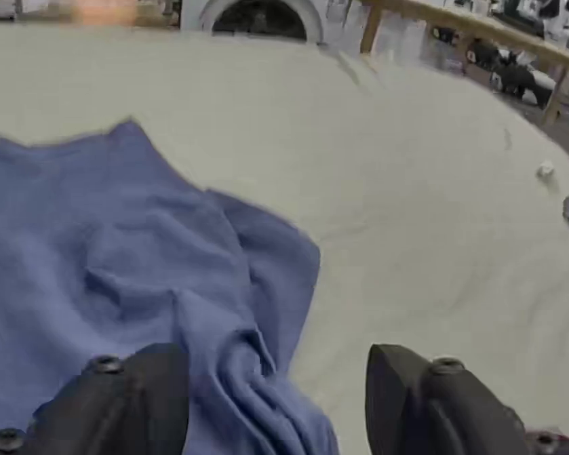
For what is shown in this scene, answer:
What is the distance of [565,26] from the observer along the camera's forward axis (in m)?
2.929

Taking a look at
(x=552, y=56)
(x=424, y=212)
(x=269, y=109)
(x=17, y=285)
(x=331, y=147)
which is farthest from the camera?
(x=552, y=56)

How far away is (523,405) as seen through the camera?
0.227 m

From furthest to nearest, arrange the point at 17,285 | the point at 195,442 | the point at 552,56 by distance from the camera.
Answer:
the point at 552,56
the point at 17,285
the point at 195,442

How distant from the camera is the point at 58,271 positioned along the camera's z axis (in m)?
0.229

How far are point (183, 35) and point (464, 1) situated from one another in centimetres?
629.9

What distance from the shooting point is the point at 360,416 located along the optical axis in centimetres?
21.5

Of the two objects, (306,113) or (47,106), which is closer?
(47,106)

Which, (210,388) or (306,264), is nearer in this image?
(210,388)

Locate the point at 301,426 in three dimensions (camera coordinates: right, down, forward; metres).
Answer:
(0.009, 0.099, 0.176)

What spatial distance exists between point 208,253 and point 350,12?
4.206 ft

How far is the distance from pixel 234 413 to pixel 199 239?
12.7 centimetres

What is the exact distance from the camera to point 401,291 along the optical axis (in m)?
0.299

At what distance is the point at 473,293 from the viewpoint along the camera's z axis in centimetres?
30.8

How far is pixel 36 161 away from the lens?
0.997 feet

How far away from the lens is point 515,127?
717 millimetres

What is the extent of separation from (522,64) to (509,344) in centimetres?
421.2

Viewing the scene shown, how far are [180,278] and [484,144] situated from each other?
554mm

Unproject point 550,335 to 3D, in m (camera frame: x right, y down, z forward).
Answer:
(0.232, 0.102, 0.281)

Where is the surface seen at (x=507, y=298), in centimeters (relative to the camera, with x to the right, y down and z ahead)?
(20.1, 6.9, 31.1)

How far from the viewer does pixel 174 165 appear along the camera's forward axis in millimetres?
375

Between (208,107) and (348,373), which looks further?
(208,107)

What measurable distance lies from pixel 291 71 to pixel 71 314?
602mm
